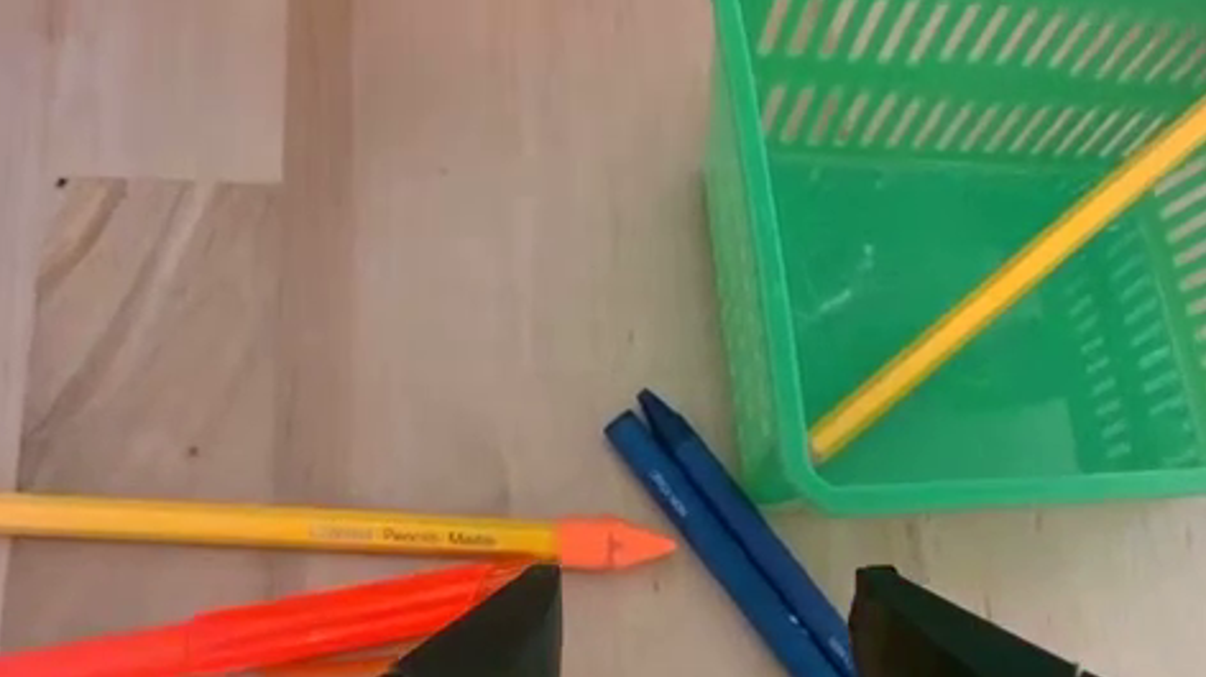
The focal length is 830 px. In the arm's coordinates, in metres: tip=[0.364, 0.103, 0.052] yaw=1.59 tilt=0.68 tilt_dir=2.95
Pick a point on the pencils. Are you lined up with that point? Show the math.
Pencils: pixel (236, 527)
Going straight down, the gripper lands at: (640, 640)
Error right in the picture: about -0.079 m
Error up in the picture: about 0.020 m
Picture right, in the arm's axes = (cos(yaw), sin(yaw)) = (cos(1.59), sin(1.59)) = (-0.019, 1.000)
Picture up, in the arm's axes = (-sin(yaw), cos(yaw)) = (-1.000, -0.019)
Move = error right * picture right + error up * picture up = -0.079 * (-0.019, 1.000) + 0.020 * (-1.000, -0.019) = (-0.018, -0.079) m
New position = tip + move = (0.364, 0.103) + (-0.018, -0.079) = (0.346, 0.024) m
Length of the move = sqrt((-0.018)^2 + (-0.079)^2) = 0.081 m
Lined up (within 0.02 m)? 0.081 >= 0.02, so no
